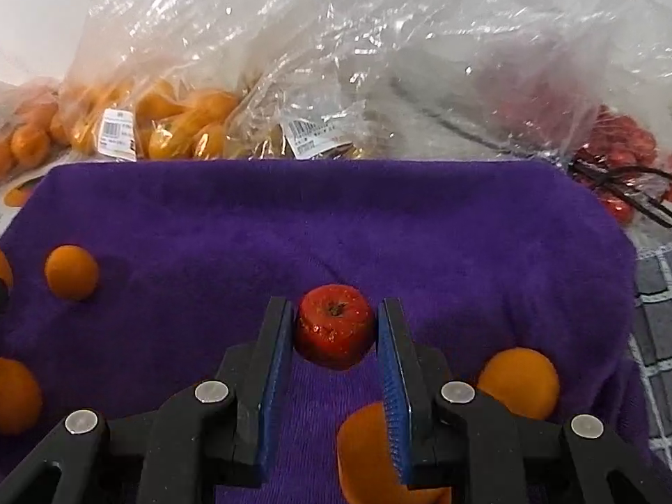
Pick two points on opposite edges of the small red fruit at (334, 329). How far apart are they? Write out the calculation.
Actual span ≈ 2.3 cm
Edges: (327, 367), (344, 285)
Span in pixels = √((344 − 327)² + (367 − 285)²) = 84 px
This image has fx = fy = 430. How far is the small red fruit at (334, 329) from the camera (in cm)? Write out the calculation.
Distance = focal length × actual span ÷ span in pixels = 430 × 2.3 ÷ 84 = 11.8 cm
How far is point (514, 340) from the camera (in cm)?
17.2
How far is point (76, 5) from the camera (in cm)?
32.3
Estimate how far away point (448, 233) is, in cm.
22.5
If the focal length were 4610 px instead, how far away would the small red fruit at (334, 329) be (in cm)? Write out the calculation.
Distance = focal length × actual span ÷ span in pixels = 4610 × 2.3 ÷ 84 = 126.2 cm
